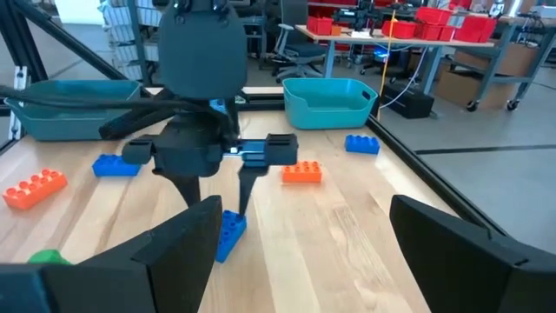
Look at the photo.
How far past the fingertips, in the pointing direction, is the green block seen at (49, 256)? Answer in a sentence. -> In the gripper's forward direction, the gap from the tips to the green block seen at (49, 256) measures 12.2 centimeters.
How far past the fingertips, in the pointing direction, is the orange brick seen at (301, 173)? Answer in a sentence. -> In the gripper's forward direction, the gap from the tips to the orange brick seen at (301, 173) measures 31.3 centimeters.
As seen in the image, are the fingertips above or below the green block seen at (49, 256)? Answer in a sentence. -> In the image, the fingertips are above the green block seen at (49, 256).
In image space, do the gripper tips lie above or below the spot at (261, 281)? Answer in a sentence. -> The gripper tips appear above the spot at (261, 281) in the image.
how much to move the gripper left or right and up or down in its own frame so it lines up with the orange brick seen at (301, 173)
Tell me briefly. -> The gripper should go 2.4 centimeters right and 12.2 centimeters down.
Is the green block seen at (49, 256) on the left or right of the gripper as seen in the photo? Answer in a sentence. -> From the hand's current position, the green block seen at (49, 256) is to the left.
